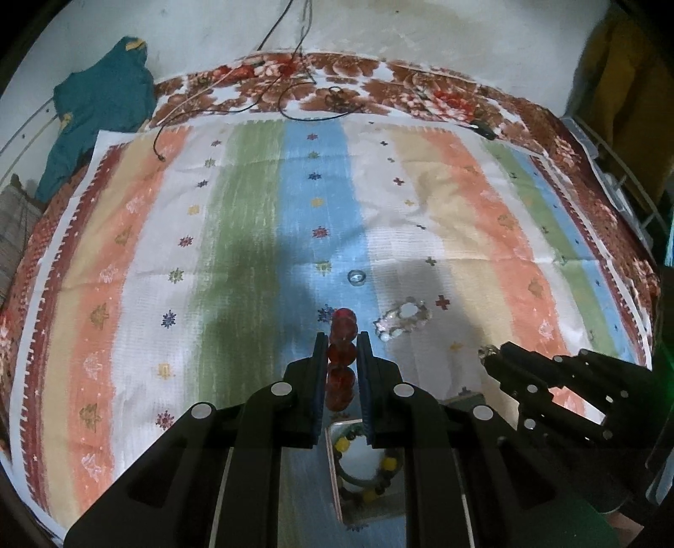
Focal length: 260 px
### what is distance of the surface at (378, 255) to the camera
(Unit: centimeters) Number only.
32.5

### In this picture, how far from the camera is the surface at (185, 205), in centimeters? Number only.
33.6

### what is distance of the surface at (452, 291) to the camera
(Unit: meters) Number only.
0.312

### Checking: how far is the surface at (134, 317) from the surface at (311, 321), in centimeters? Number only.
22.6

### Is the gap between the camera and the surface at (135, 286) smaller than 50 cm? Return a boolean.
true

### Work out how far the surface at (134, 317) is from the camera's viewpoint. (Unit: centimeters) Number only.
24.2

